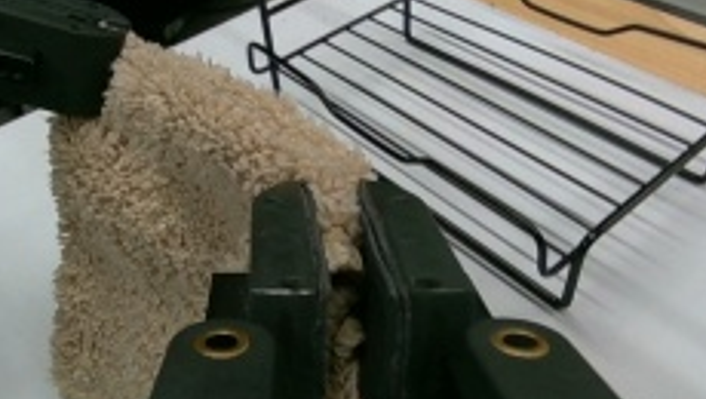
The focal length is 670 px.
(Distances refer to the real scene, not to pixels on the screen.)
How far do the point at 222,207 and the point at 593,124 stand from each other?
28.3cm

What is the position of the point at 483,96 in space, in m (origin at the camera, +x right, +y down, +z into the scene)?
(0.074, -0.060, 0.397)

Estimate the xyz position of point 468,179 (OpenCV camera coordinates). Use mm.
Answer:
(57, -10, 346)

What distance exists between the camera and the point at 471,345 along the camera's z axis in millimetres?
72

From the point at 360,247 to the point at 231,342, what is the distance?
0.030 m

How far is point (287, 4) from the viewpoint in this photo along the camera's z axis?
1.576 feet

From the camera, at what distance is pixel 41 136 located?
391 millimetres

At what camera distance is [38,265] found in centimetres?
31.5

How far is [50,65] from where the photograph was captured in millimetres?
152

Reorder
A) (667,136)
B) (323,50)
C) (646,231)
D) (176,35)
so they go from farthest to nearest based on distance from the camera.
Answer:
(176,35) → (323,50) → (667,136) → (646,231)

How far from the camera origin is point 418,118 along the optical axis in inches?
15.14

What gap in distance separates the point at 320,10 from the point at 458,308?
428 millimetres

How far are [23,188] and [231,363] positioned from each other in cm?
34.0

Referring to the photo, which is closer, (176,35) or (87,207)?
(87,207)

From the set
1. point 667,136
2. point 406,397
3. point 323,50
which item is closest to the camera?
point 406,397

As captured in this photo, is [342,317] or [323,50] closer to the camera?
[342,317]

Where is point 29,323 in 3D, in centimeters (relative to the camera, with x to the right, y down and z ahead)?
(-14.8, 5.7, 29.0)

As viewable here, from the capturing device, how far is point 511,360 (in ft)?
0.230

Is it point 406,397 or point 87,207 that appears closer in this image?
point 406,397

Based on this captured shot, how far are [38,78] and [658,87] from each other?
34.6cm

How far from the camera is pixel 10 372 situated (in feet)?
0.892

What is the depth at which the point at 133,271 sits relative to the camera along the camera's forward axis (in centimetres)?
16.3
